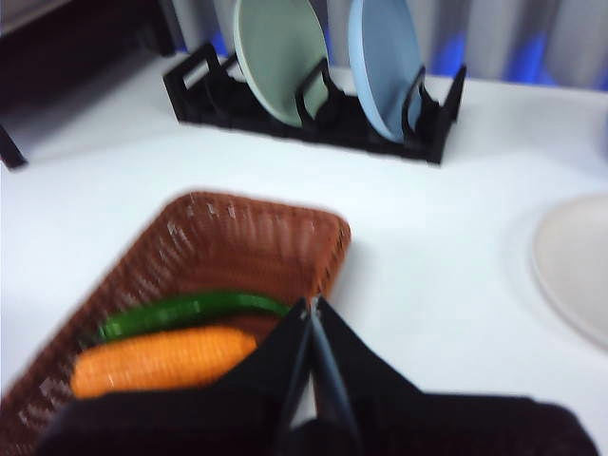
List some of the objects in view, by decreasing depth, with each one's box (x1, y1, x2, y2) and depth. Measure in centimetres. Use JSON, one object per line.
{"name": "black dish rack", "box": [163, 44, 466, 164], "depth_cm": 66.8}
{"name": "light green plate", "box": [234, 0, 328, 127], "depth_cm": 59.8}
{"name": "light blue plate", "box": [349, 0, 422, 142], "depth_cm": 55.9}
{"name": "brown woven basket", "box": [0, 193, 351, 456], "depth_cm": 46.1}
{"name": "white plate", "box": [533, 196, 608, 349], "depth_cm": 43.1}

